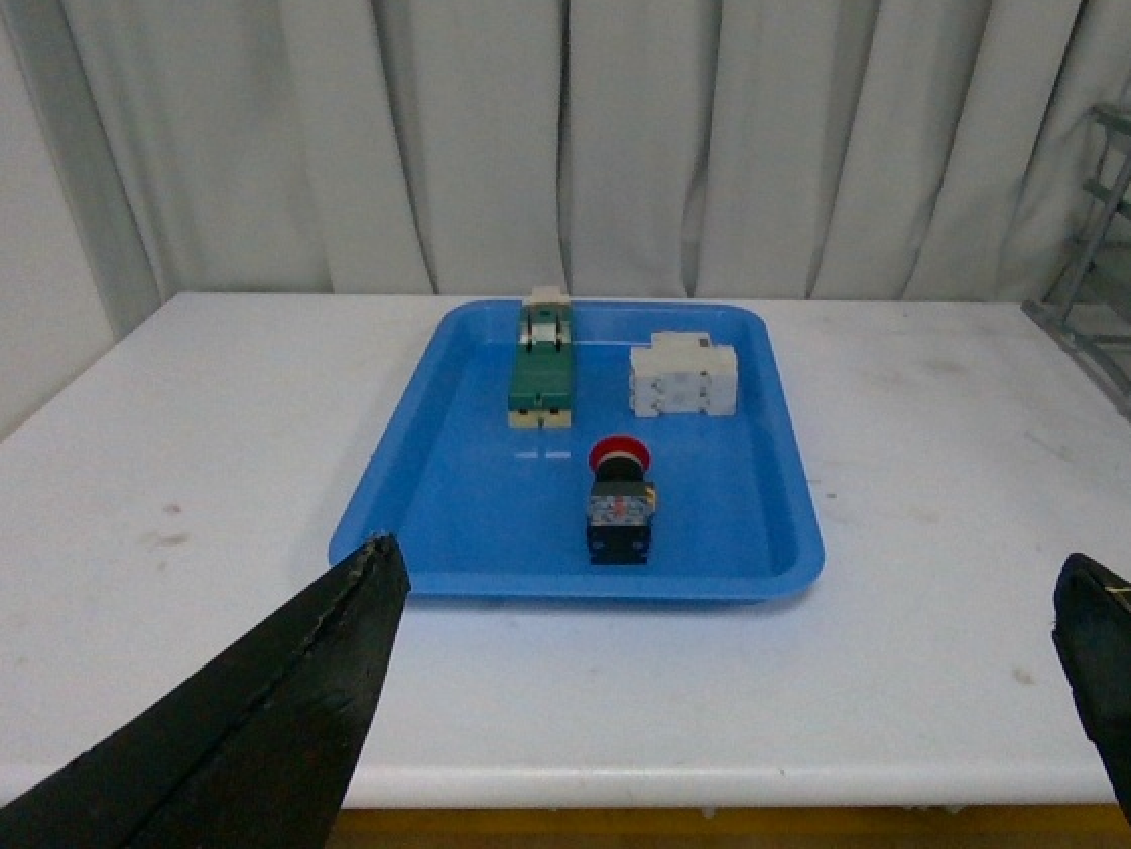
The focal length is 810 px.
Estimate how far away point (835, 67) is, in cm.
64.4
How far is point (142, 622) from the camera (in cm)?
42.8
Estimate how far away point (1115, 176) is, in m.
0.661
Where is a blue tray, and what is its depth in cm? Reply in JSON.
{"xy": [480, 497], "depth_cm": 52.1}
